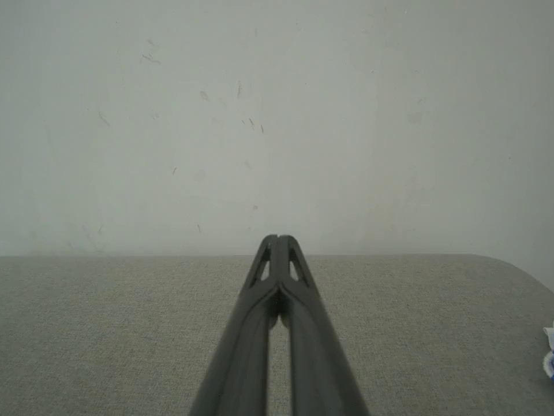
- distance camera to the surface at (195, 78): 0.479 meters
- the surface at (362, 51) range from camera: 0.439 meters
- straight-line distance the surface at (97, 233) to the surface at (192, 97): 0.380 meters
- distance from camera to the surface at (104, 85): 0.497 meters
- deeper object, the surface at (97, 233) vs the surface at (192, 97): the surface at (97, 233)
- camera depth of the surface at (341, 231): 0.576 meters
- measured distance the surface at (362, 51) to the surface at (511, 73): 0.239 meters
- the surface at (195, 78) → the surface at (104, 85) length: 0.168 meters
